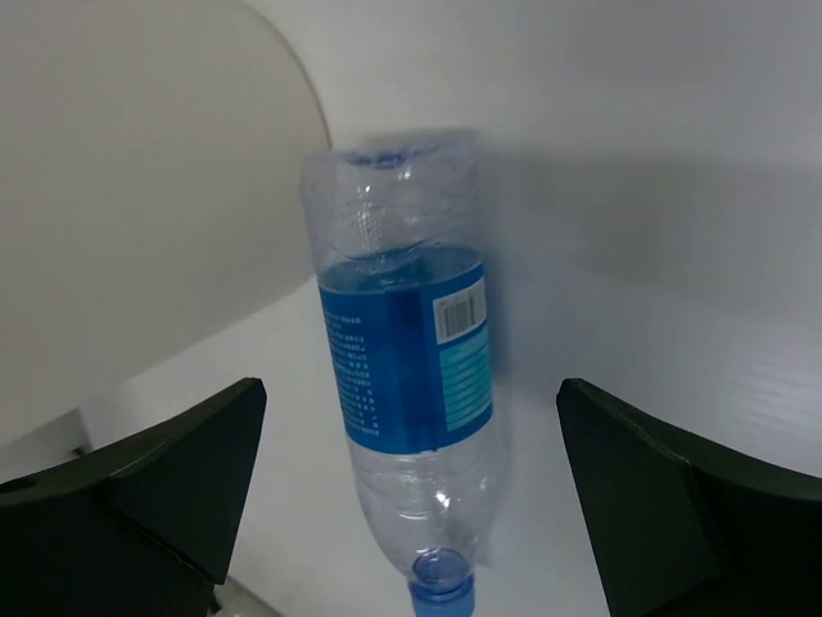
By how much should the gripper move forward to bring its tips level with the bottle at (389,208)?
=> Approx. 5.6 cm
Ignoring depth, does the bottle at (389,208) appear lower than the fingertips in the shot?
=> No
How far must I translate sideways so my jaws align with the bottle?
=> Left 0.7 cm
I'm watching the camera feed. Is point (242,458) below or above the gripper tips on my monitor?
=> Below
